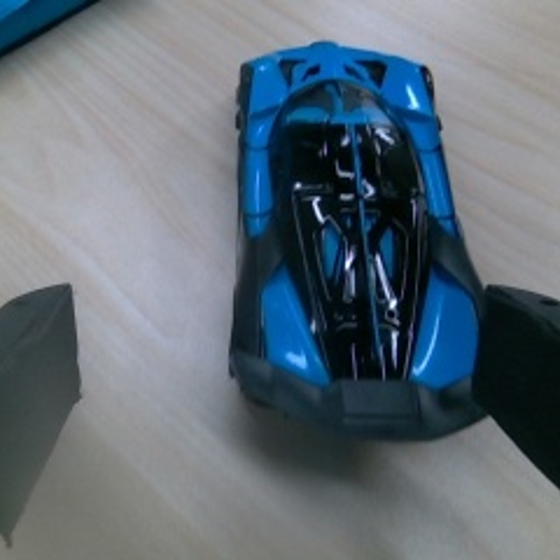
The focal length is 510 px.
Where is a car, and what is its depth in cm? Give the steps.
Location: (360, 285)
Endpoints: (239, 240), (463, 240)
Size in the image = 463 - 239 = 224 px
True size ≈ 6.0 cm
Depth = focal length × true size / size in the image = 510 × 6.0 / 224 = 13.7 cm
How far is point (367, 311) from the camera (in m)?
0.122
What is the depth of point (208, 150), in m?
0.189
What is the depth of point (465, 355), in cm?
12.0
